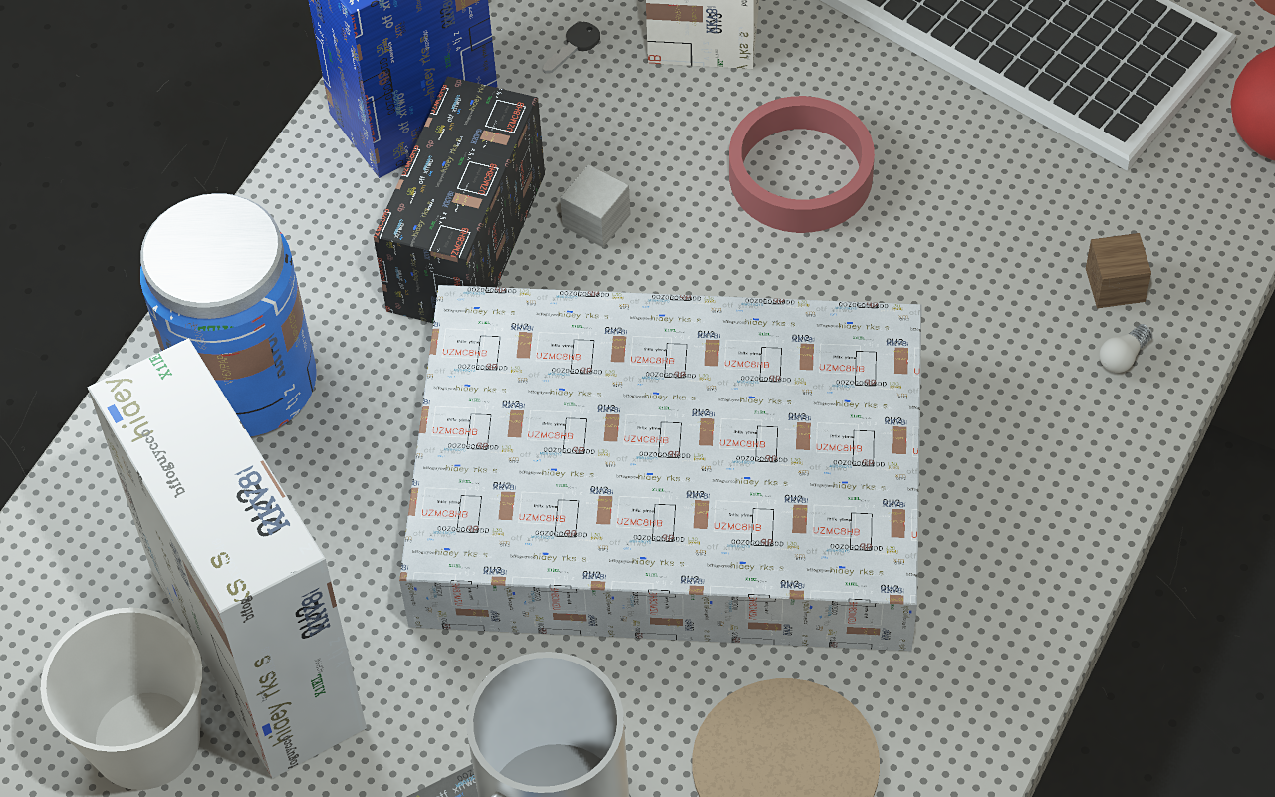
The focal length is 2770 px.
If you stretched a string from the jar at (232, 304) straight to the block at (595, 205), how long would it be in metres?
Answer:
0.27 m
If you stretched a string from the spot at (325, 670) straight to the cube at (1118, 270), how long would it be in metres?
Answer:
0.55 m
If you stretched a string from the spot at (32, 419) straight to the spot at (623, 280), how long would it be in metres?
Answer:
0.99 m
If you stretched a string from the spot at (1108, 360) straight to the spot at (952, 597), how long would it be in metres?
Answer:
0.18 m
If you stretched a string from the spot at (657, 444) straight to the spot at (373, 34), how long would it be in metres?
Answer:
0.31 m
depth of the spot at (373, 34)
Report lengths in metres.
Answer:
1.67 m
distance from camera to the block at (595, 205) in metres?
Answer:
1.72 m
